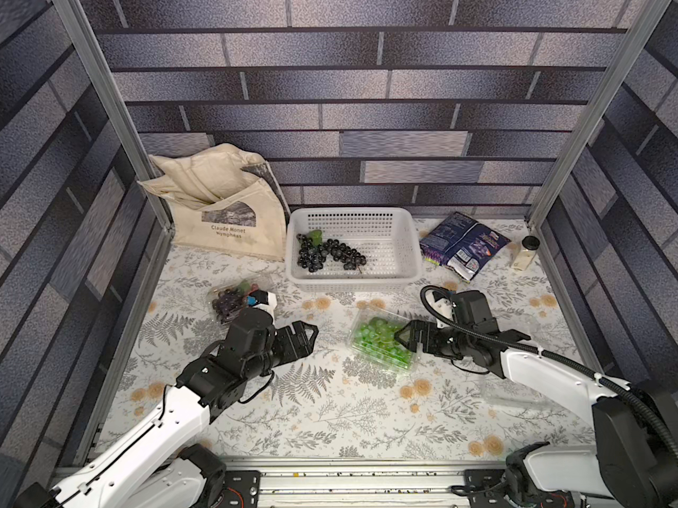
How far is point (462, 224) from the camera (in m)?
1.16
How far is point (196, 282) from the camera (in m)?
1.08
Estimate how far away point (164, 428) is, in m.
0.50
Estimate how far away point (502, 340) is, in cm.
65.6
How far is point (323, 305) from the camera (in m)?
1.03
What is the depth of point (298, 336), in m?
0.71
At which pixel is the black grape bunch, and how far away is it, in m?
(313, 249), 1.047 m
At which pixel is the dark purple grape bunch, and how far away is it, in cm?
(229, 301), 96.0 cm
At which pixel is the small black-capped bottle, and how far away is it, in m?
(529, 245), 1.043 m
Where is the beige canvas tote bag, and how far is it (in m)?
(240, 211), 1.083 m
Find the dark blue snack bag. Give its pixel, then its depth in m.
(468, 247), 1.107 m
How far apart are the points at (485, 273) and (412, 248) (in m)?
0.25
